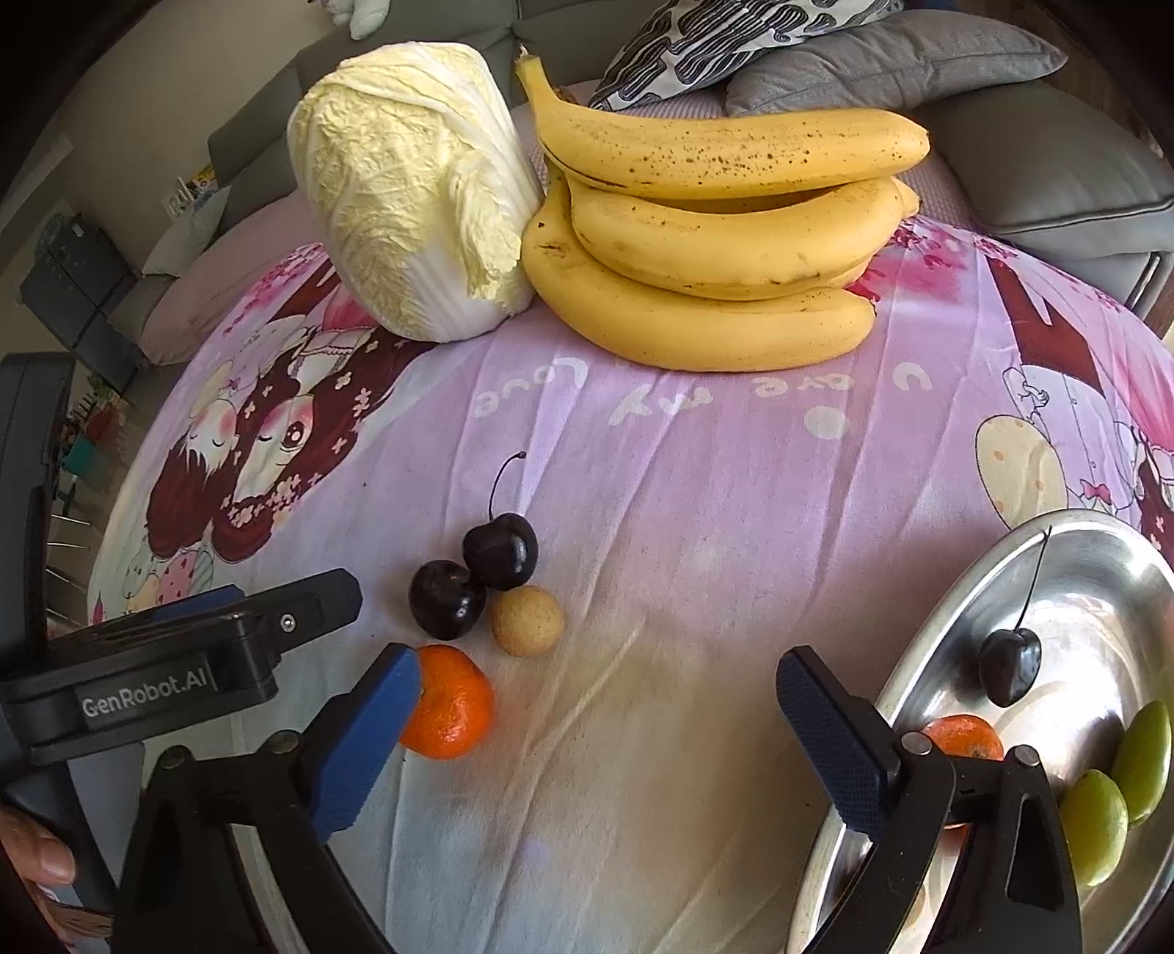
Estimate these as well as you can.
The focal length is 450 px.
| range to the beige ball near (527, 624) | 0.15 meters |
